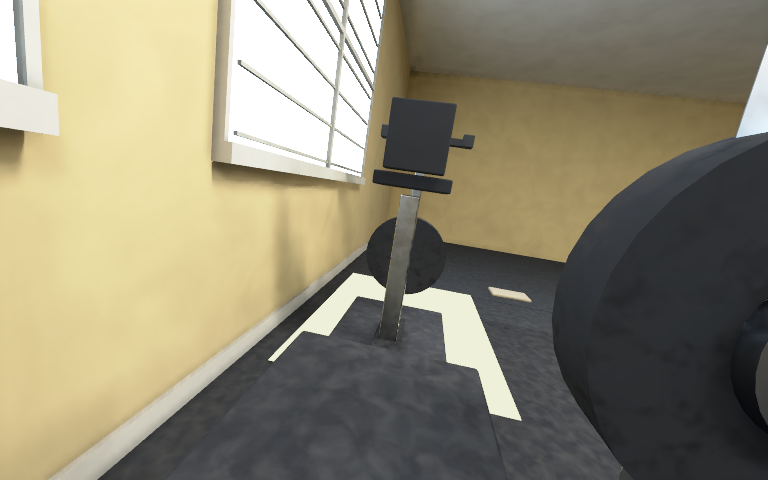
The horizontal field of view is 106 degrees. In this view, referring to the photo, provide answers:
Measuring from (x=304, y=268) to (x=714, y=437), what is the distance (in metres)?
1.841

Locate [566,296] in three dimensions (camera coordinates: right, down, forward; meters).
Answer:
(0.297, 0.092, 0.475)

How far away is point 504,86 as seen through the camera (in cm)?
511.9

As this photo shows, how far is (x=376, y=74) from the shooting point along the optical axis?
109.40 inches

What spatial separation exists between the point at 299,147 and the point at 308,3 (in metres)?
0.652

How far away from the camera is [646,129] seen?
16.045ft

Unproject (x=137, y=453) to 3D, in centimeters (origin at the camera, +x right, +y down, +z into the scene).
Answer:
(-70.7, 61.2, 83.8)

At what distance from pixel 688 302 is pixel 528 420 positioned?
3.474 feet

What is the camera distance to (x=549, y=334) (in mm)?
2061

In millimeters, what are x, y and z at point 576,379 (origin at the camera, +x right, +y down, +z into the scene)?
(298, 216, 453)

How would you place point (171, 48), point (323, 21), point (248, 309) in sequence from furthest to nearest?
point (323, 21)
point (248, 309)
point (171, 48)

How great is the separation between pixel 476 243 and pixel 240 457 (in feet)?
18.348

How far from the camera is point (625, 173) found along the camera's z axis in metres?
5.035

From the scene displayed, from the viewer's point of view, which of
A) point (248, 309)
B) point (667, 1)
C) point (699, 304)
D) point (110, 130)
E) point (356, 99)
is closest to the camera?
point (699, 304)

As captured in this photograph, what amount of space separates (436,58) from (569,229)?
3765mm

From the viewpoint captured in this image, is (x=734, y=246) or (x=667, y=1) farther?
(x=667, y=1)

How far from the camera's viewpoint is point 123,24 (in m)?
0.654

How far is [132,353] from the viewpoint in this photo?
0.815 m

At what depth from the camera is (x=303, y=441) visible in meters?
0.389

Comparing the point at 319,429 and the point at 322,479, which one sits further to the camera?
the point at 319,429

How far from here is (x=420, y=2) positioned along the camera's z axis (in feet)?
11.086

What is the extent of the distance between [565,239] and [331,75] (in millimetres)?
5185

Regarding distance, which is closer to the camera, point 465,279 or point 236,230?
point 236,230
